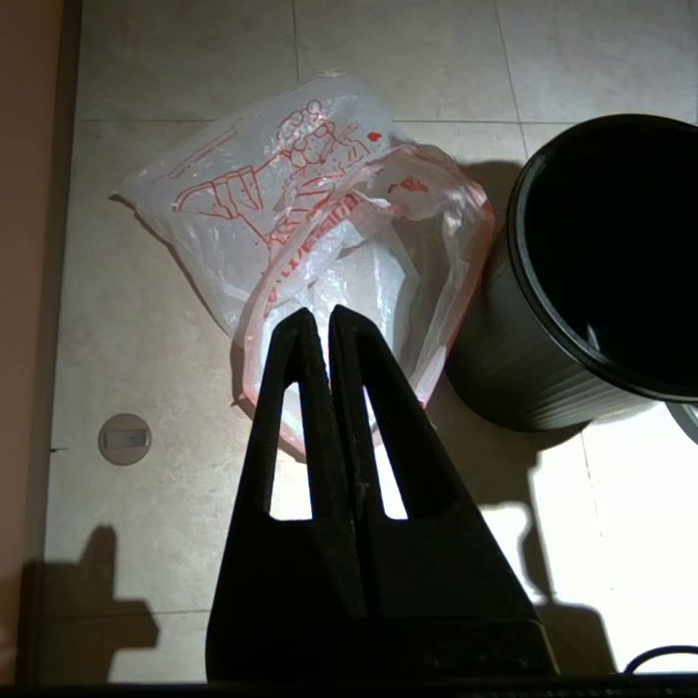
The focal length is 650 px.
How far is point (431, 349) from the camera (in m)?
0.695
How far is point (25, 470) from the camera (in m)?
0.657
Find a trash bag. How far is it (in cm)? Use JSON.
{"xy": [316, 214], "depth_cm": 76.2}
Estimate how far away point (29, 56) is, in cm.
72.9
